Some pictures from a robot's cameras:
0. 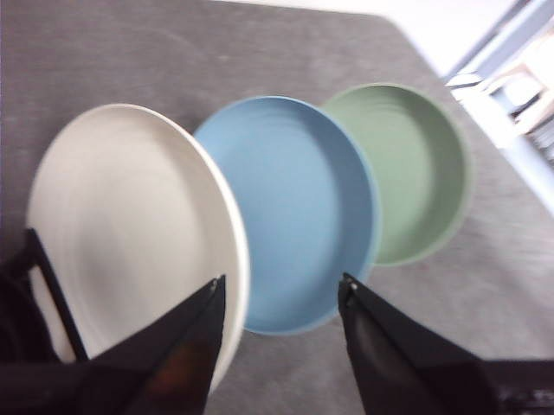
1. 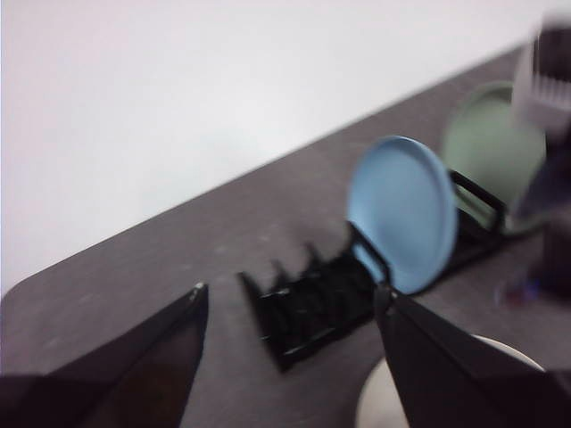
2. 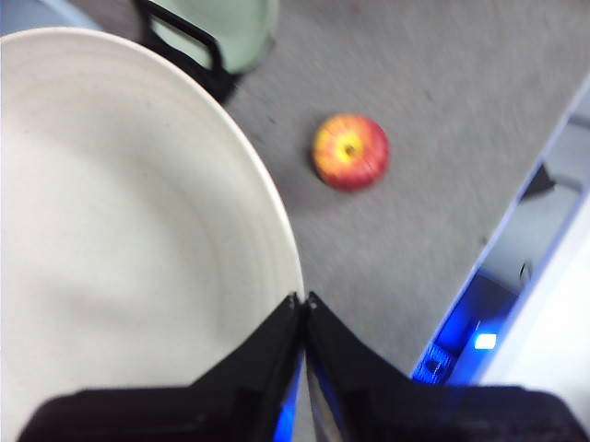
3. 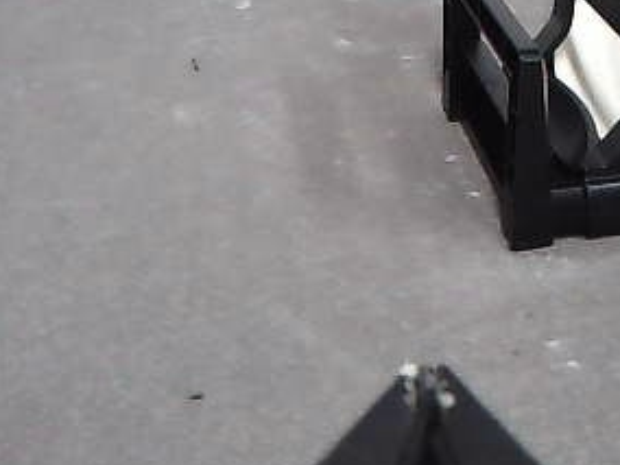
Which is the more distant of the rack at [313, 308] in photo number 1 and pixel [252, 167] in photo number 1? pixel [252, 167] in photo number 1
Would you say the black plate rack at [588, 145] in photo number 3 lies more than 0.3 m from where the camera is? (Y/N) Y.
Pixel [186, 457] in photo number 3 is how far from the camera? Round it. It's roughly 0.29 m from the lens.
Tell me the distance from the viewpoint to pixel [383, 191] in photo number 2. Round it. Estimated at 0.43 m.
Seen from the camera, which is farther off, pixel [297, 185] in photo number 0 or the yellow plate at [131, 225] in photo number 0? Pixel [297, 185] in photo number 0 is more distant.
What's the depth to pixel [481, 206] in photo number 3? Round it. Estimated at 0.39 m.
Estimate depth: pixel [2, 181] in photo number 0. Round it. That's 0.35 m.
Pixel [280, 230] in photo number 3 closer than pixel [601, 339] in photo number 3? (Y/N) N.
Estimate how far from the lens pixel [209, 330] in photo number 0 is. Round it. Its depth is about 0.11 m.
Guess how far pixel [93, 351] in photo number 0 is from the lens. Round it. Estimated at 0.28 m.
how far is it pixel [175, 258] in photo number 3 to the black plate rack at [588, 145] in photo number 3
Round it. The distance is about 0.16 m.
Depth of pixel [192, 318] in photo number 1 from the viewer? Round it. Its depth is about 0.11 m.
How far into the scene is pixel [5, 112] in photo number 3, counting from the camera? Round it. 0.48 m.
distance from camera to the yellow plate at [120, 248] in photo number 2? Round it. Roughly 0.18 m from the viewpoint.
